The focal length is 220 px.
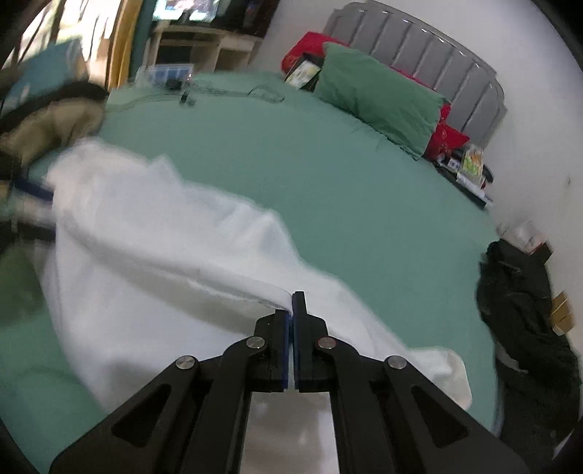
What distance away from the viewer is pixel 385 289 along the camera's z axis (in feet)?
0.860

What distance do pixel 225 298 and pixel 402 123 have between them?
964mm

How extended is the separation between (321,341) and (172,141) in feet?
1.282

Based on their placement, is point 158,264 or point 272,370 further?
point 158,264

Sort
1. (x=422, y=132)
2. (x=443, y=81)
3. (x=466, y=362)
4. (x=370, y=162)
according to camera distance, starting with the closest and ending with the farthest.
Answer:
(x=466, y=362) < (x=370, y=162) < (x=422, y=132) < (x=443, y=81)

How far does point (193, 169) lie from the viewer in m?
0.291

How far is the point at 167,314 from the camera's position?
0.475 ft

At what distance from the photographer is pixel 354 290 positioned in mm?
246

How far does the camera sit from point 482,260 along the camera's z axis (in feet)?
1.429

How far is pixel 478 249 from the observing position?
0.468 meters

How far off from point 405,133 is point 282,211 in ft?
2.656

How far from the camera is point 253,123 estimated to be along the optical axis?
0.463 metres

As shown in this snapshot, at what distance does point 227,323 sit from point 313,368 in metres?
0.102

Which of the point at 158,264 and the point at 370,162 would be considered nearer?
the point at 158,264

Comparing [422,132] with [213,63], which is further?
[213,63]

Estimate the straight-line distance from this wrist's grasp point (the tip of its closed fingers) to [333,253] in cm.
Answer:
15.4

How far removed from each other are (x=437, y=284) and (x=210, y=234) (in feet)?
1.099

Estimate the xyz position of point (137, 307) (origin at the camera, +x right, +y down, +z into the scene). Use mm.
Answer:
(-116, 48, 139)

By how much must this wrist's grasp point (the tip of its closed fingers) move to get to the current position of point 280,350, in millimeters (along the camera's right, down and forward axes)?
(-5, 4, -50)

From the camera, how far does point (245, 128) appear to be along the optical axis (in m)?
0.432

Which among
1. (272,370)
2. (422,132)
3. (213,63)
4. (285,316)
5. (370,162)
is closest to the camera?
(272,370)

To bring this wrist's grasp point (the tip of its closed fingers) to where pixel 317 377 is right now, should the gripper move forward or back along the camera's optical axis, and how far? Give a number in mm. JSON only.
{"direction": "back", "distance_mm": 62}

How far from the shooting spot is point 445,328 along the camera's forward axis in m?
0.250

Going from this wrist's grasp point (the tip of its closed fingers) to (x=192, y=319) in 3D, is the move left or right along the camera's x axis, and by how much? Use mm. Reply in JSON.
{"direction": "left", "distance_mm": 74}

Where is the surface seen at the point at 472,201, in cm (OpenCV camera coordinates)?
(85.8, -19.9, 79.8)

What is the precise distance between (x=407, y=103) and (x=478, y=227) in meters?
0.572

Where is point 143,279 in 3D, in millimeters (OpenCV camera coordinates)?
(-116, 28, 151)
